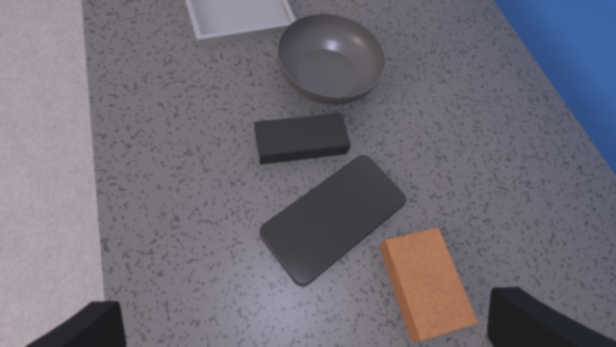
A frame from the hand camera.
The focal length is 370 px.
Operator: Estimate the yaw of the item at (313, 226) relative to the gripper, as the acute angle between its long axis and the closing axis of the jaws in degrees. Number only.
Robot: 37
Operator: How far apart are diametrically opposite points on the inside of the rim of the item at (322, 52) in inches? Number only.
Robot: 5
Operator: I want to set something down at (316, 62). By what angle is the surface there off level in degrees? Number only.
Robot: 0
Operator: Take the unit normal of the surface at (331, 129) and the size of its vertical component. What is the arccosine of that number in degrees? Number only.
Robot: 0
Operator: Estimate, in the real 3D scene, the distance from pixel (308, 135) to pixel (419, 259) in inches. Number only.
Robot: 7
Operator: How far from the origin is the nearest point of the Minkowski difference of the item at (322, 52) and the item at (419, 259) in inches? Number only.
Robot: 7
